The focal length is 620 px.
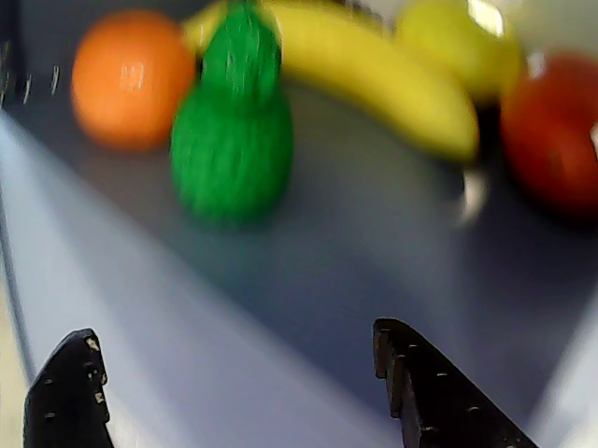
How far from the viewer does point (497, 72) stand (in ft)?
0.95

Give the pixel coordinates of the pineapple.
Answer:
(231,140)

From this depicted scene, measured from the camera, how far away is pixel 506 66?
291 mm
